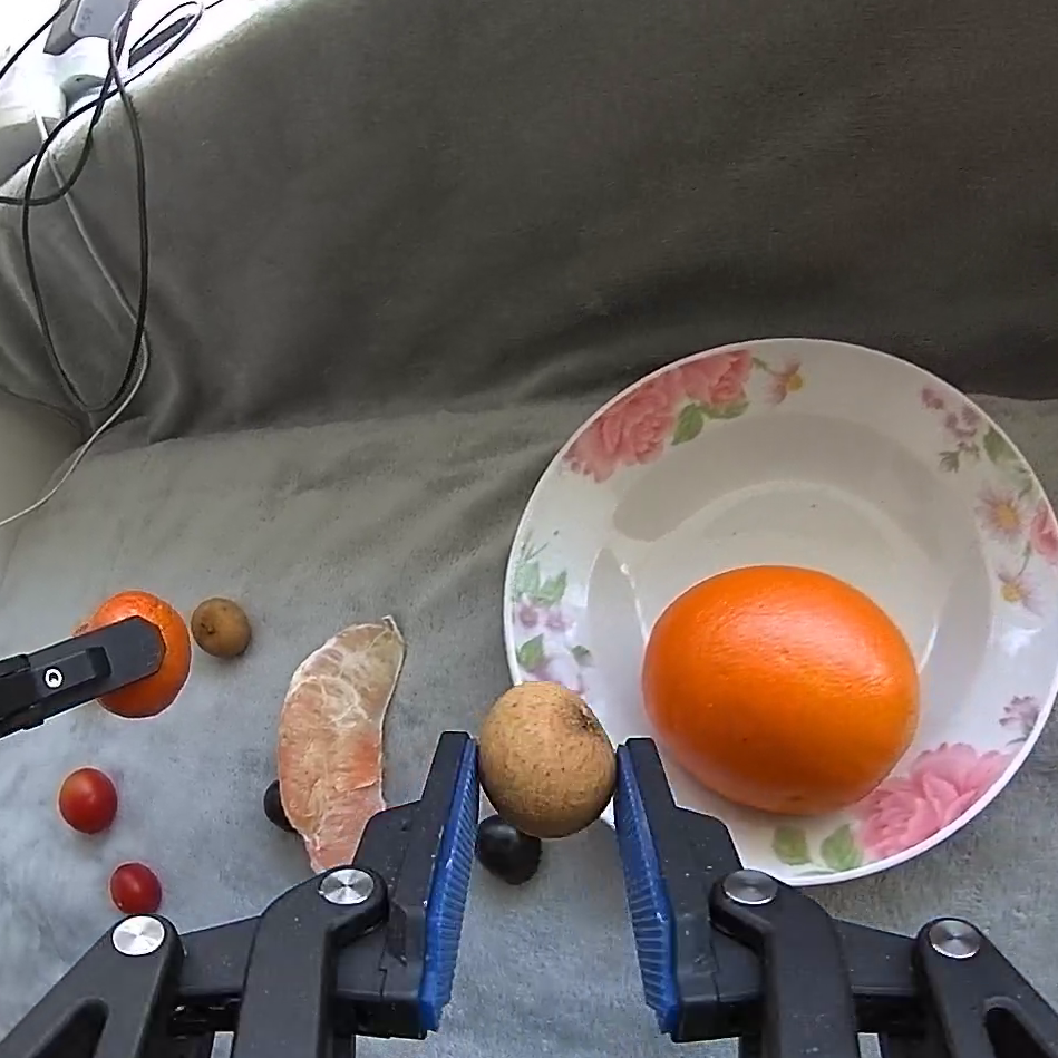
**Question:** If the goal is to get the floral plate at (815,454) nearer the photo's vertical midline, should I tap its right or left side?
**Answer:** right

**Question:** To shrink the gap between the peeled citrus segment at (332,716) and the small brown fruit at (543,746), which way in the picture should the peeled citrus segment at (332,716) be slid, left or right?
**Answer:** right

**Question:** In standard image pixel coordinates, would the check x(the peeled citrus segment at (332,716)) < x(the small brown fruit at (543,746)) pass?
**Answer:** yes

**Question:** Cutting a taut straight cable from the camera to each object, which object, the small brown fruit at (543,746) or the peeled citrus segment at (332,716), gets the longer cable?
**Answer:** the peeled citrus segment

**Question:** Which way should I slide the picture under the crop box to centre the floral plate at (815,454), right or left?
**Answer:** left

